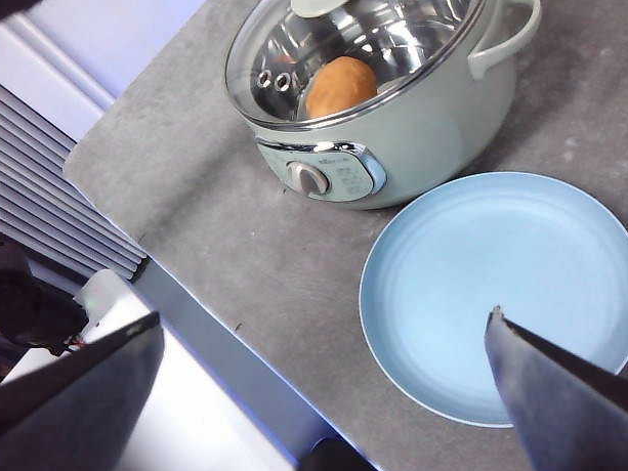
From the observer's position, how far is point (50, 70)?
1.35 meters

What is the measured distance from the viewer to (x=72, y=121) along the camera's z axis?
1.47 m

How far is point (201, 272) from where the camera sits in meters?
0.52

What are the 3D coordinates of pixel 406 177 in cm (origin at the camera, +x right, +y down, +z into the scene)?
(7.6, -4.8, 38.0)

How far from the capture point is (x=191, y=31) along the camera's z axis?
82.6 cm

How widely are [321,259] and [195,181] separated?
242mm

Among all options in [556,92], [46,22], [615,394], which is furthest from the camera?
[46,22]

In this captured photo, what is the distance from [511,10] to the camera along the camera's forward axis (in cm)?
33.7

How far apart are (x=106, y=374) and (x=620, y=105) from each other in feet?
1.43

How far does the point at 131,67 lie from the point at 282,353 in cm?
134.2

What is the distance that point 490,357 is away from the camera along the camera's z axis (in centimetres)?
12.9

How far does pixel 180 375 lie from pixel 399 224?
0.852 ft

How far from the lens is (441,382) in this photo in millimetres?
337

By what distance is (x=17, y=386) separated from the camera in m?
0.09

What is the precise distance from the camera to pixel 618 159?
1.190 ft

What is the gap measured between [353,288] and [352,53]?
0.834ft

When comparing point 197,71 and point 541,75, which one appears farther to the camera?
point 197,71

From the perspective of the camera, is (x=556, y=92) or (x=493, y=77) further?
(x=556, y=92)

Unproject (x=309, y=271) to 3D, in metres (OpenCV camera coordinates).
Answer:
(-0.004, 0.036, 0.449)

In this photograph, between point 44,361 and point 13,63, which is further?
point 13,63

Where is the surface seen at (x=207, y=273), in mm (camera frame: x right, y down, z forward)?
(-117, 42, 512)

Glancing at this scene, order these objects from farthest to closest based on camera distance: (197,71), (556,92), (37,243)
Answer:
(37,243), (197,71), (556,92)

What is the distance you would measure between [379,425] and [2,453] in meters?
0.31
